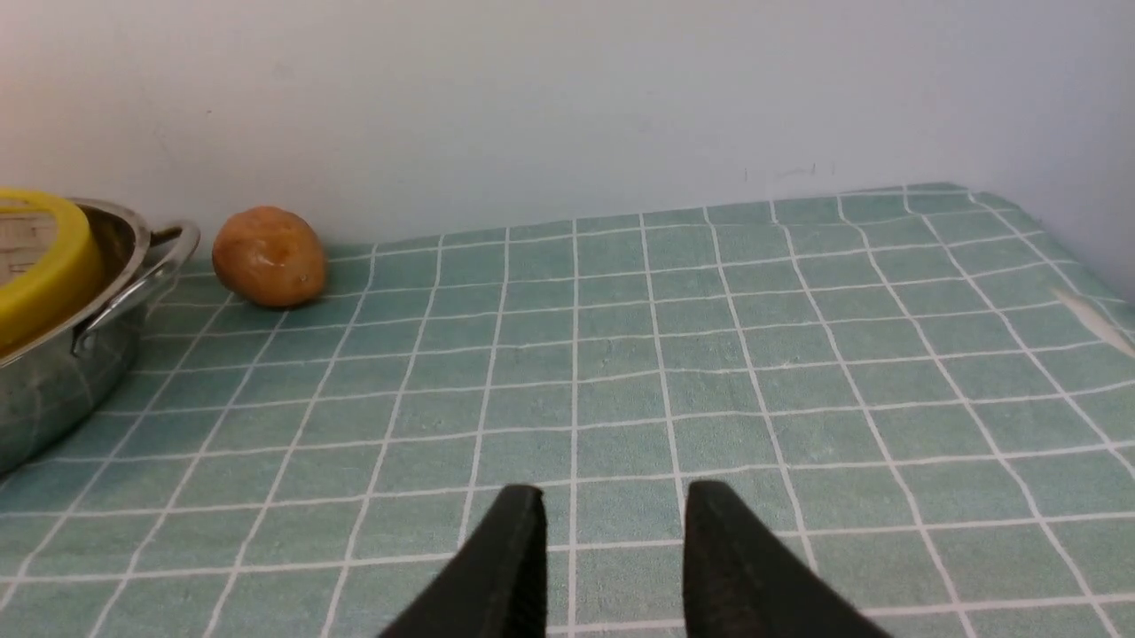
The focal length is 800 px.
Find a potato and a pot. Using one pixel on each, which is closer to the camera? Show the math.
Potato: pixel (270, 257), depth ~ 49.6 cm
Pot: pixel (52, 372), depth ~ 39.2 cm
Compare the depths: 39.2 < 49.6
Closer to the camera: pot
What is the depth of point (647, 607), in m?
0.297
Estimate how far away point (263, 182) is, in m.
0.565
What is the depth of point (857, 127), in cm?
54.8
